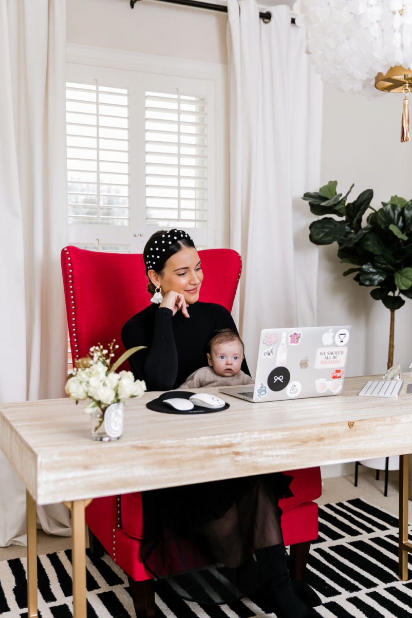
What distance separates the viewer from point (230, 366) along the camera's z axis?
2.12 metres

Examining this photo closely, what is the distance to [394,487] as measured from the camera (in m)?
3.25

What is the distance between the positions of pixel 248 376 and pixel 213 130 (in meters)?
1.50

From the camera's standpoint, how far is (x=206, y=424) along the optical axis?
1.40 m

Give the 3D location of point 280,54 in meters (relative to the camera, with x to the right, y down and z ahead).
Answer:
(0.38, -1.29, 3.06)

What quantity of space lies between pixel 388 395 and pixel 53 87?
1902 millimetres

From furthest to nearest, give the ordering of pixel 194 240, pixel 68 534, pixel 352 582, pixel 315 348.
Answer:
pixel 194 240, pixel 68 534, pixel 352 582, pixel 315 348

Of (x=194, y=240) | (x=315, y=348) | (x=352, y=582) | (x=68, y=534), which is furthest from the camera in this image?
(x=194, y=240)

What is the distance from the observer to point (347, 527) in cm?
269

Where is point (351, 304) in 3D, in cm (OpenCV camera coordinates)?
(84, -3, 348)

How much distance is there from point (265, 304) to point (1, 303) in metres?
1.32

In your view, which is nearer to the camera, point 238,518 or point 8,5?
point 238,518

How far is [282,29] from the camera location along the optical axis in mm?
3050

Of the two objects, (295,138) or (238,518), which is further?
(295,138)

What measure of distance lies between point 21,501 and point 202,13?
2515 mm

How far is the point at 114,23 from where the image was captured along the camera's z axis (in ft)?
9.39

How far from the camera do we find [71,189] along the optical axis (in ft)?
9.34

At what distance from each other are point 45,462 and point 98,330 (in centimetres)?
125

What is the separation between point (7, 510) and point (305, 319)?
5.77 feet

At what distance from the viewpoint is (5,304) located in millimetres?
2564

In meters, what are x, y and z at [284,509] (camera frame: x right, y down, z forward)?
(0.27, 0.68, 2.00)

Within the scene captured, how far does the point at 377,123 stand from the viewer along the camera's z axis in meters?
3.46
